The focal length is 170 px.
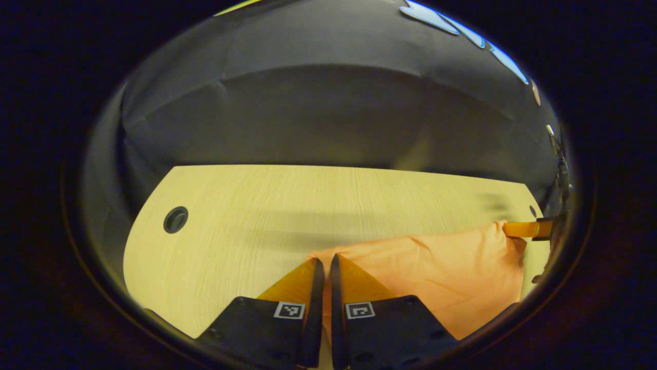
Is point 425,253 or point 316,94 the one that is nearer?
point 425,253

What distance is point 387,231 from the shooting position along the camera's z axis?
18.5 cm

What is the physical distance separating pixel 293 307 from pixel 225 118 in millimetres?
301

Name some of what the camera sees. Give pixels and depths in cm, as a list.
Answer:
- pale wooden table [256, 206]: 20.8 cm
- orange shirt [441, 272]: 13.1 cm

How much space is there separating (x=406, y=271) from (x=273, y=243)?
0.490ft

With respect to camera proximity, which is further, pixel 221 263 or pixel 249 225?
pixel 249 225

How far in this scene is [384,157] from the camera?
275mm

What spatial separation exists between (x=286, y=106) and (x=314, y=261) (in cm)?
23.3

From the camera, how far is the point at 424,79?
6.59 inches

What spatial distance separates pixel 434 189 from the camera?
0.244m

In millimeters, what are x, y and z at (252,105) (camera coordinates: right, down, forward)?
(-119, -147, 206)

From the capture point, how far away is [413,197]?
9.03 inches

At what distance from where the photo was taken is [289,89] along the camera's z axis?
0.633ft

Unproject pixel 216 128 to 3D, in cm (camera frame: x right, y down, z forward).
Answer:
(-20.2, -12.3, 22.7)

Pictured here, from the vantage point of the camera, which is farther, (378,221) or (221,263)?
(378,221)

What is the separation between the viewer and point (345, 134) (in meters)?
0.247

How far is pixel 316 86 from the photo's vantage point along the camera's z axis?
191 mm

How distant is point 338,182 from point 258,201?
12.2cm
